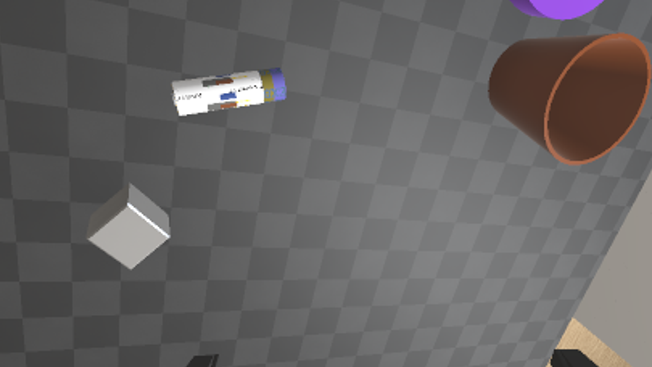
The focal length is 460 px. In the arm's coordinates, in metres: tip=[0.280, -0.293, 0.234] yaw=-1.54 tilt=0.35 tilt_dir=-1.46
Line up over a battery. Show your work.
Battery: pixel (229, 90)
Where the gripper would land: (233, 105)
Gap right in the picture: about -0.002 m
Gap up in the picture: about 0.010 m
Picture right, in the arm's axes = (cos(yaw), sin(yaw)) = (cos(-1.54), sin(-1.54)) = (0.031, -1.000)
Picture up, in the arm's axes = (-sin(yaw), cos(yaw)) = (1.000, 0.031)
Move = gap right * picture right + gap up * picture up = -0.002 * (0.031, -1.000) + 0.010 * (1.000, 0.031) = (0.010, 0.002) m
Target = tip + move = (0.280, -0.293) + (0.010, 0.002) = (0.290, -0.291) m
Distance to move = sqrt(0.010^2 + 0.002^2) = 0.010 m
Lined up already (within 0.02 m)? 0.010 < 0.02, so yes
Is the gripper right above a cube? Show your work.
Cube: pixel (129, 226)
Where the gripper would land: (233, 105)
Gap right in the picture: about -0.078 m
Gap up in the picture: about -0.065 m
Picture right, in the arm's axes = (cos(yaw), sin(yaw)) = (cos(-1.54), sin(-1.54)) = (0.031, -1.000)
Picture up, in the arm's axes = (-sin(yaw), cos(yaw)) = (1.000, 0.031)
Move = gap right * picture right + gap up * picture up = -0.078 * (0.031, -1.000) + (-0.065) * (1.000, 0.031) = (-0.067, 0.076) m
Target = tip + move = (0.280, -0.293) + (-0.067, 0.076) = (0.213, -0.217) m
Distance to move = sqrt((-0.067)^2 + 0.076^2) = 0.101 m
Lined up (within 0.02 m)? 0.101 >= 0.02, so no
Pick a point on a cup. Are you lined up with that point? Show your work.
Cup: pixel (581, 95)
Where the gripper would land: (233, 105)
Gap right in the picture: about 0.277 m
Gap up in the picture: about -0.019 m, ignoring height (the point only appears above the landing spot because of the viewpoint)
Picture right, in the arm's axes = (cos(yaw), sin(yaw)) = (cos(-1.54), sin(-1.54)) = (0.031, -1.000)
Picture up, in the arm's axes = (-sin(yaw), cos(yaw)) = (1.000, 0.031)
Move = gap right * picture right + gap up * picture up = 0.277 * (0.031, -1.000) + (-0.019) * (1.000, 0.031) = (-0.010, -0.278) m
Target = tip + move = (0.280, -0.293) + (-0.010, -0.278) = (0.270, -0.571) m
Distance to move = sqrt((-0.010)^2 + (-0.278)^2) = 0.278 m
Lined up (within 0.02 m)? 0.278 >= 0.02, so no
